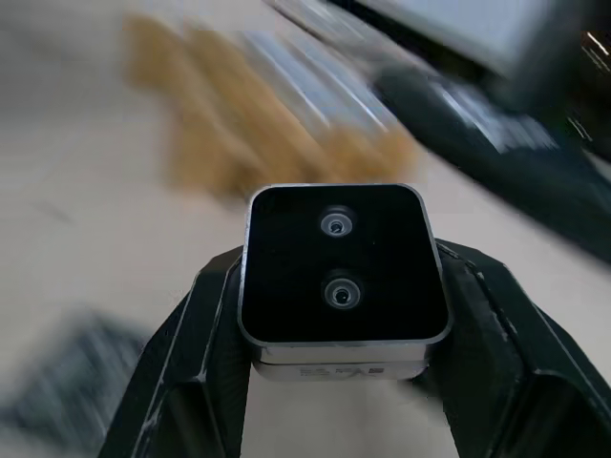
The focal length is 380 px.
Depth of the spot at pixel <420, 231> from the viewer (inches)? 3.3 in
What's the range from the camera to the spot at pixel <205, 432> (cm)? 6.1 cm
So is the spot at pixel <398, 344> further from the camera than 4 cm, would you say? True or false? True
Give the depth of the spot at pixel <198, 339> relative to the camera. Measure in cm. 6.2 cm
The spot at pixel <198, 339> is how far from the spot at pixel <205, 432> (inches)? 0.6 in
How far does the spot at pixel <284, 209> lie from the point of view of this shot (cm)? 8.7 cm
